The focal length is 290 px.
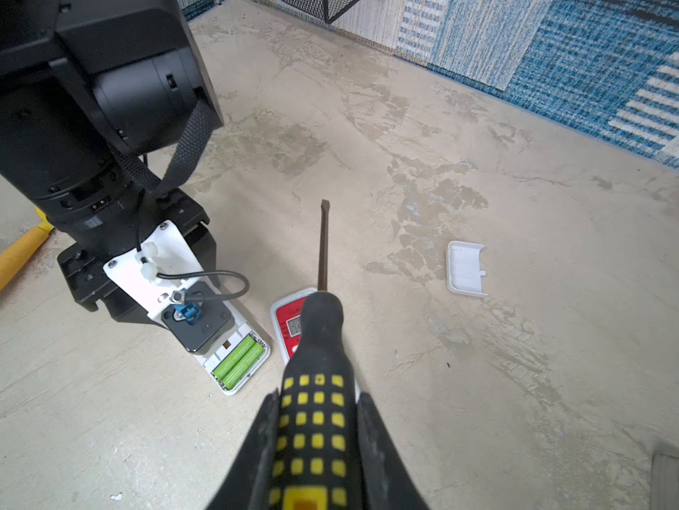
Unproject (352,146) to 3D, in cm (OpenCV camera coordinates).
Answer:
(1.7, -14.1, 39.9)

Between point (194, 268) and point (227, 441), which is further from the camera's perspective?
point (227, 441)

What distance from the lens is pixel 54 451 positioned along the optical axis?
0.749ft

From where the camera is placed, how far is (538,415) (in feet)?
0.86

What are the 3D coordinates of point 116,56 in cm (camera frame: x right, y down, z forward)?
(-10.7, -8.9, 12.8)

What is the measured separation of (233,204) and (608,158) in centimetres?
48.7

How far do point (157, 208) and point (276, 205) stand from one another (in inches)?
6.24

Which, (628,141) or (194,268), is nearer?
(194,268)

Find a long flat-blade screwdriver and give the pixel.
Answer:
(321,327)

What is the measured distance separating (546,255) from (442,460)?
22.9 centimetres

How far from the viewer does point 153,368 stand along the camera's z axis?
0.857ft

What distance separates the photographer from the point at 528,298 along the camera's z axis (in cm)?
30.9

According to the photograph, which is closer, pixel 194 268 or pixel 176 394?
pixel 194 268

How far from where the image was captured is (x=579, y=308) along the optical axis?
30.7cm

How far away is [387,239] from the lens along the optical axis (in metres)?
0.34

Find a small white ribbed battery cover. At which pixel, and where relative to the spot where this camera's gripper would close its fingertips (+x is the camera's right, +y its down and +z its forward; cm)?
[464, 270], offset (13.9, -3.5, 22.2)

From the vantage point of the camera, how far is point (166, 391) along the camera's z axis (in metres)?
0.25

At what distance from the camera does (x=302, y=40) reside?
0.52 meters

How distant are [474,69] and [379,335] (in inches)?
17.26
